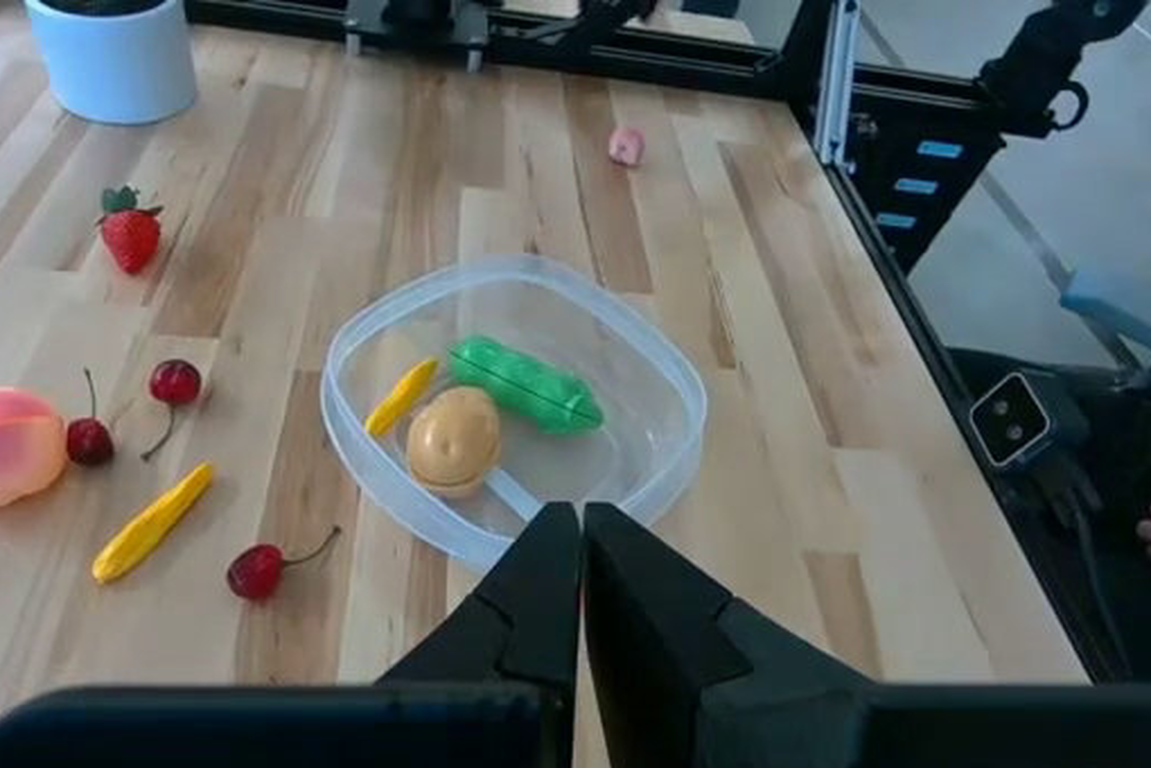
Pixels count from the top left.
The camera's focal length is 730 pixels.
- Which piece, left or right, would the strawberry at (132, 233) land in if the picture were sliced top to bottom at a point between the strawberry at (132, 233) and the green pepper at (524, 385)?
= left
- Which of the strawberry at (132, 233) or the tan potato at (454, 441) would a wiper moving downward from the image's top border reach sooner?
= the strawberry
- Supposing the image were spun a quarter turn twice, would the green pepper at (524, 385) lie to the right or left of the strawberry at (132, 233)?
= left
